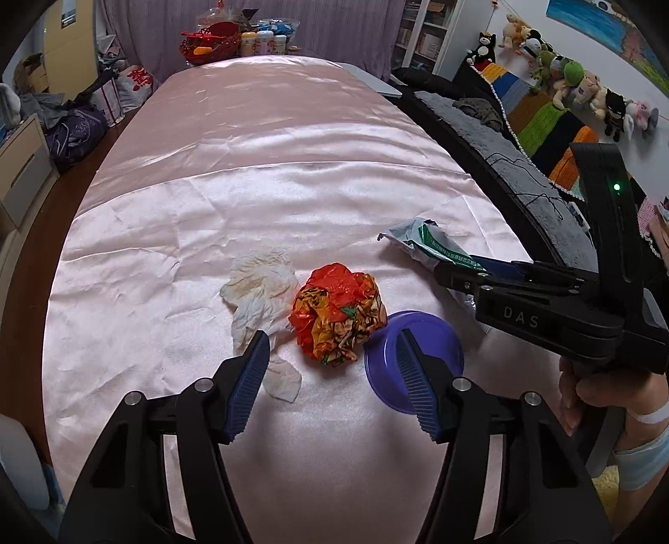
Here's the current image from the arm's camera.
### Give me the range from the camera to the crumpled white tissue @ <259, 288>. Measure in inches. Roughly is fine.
Depth: 6in.

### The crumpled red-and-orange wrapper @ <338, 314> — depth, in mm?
Around 130mm.

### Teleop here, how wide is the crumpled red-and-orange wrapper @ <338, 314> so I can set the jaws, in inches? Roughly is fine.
Best guess: 2in.

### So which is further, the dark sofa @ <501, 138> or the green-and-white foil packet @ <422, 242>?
The dark sofa is deeper.

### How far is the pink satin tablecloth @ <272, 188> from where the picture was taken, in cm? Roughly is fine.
Close to 24cm.

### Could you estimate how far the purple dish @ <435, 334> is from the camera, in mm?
Close to 165mm.

